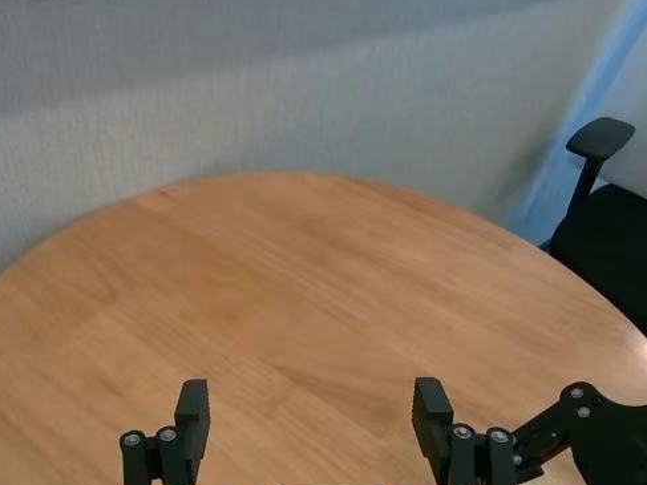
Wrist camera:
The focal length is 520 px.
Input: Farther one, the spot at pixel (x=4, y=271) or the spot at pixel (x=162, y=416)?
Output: the spot at pixel (x=4, y=271)
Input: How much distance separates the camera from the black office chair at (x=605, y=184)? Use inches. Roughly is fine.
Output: around 54 inches
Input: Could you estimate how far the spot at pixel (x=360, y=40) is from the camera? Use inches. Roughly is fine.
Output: around 26 inches
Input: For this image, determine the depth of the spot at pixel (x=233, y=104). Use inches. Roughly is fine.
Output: around 22 inches
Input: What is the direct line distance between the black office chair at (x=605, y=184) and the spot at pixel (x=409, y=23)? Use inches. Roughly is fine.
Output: around 36 inches
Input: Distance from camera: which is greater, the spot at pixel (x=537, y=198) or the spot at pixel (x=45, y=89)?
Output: the spot at pixel (x=537, y=198)
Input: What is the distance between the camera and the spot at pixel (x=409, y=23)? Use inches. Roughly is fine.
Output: around 28 inches
